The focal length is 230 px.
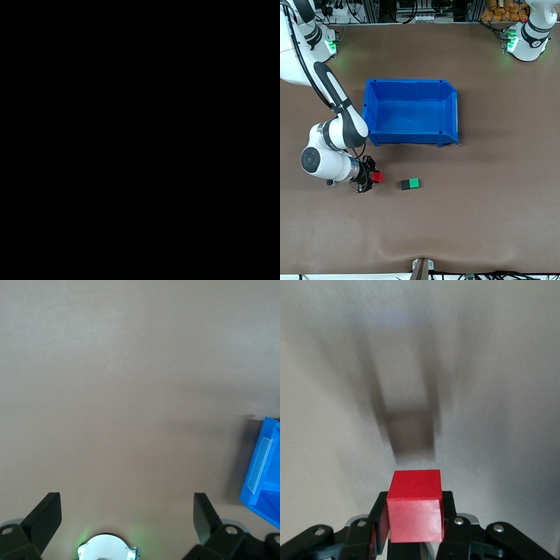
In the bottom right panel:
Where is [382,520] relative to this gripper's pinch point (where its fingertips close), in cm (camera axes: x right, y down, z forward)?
(-1.9, -0.2, -3.3)

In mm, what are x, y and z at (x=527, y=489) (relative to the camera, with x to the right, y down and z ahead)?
(111, 72, 227)

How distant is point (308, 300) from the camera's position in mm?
146

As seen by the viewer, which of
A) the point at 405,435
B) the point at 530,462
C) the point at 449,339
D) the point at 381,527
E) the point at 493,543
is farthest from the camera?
the point at 530,462

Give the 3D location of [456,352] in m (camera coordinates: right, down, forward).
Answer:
(0.027, -0.050, 0.165)

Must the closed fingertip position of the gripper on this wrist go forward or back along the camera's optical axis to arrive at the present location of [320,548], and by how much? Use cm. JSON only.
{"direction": "back", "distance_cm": 6.1}

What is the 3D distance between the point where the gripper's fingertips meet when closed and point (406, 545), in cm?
6.3

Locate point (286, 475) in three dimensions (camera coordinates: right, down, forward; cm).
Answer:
(-11.6, 4.8, 20.0)

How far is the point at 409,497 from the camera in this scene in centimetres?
14.0

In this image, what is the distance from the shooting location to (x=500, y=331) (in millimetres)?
161

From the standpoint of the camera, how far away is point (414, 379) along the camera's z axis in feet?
0.563

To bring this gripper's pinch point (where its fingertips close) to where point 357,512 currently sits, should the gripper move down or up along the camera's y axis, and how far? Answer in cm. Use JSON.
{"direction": "down", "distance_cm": 3.0}

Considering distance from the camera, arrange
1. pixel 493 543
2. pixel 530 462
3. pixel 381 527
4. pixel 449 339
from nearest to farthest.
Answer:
pixel 493 543 < pixel 381 527 < pixel 449 339 < pixel 530 462

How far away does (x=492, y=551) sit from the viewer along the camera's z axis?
0.330 feet

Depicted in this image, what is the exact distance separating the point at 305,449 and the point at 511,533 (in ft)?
0.543

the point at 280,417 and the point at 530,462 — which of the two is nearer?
the point at 280,417

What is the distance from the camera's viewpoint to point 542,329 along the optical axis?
0.530 feet

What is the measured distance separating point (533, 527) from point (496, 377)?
19.0 cm

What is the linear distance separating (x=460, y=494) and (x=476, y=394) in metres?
0.105

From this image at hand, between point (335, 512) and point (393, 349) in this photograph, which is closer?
point (393, 349)

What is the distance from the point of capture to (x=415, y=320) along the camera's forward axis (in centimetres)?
15.5

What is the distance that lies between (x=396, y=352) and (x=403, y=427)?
0.061 meters

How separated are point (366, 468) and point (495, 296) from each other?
0.169 metres

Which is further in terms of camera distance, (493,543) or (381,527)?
(381,527)

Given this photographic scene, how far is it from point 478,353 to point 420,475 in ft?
0.326

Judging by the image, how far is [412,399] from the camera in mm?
178

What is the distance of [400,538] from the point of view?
0.145 m
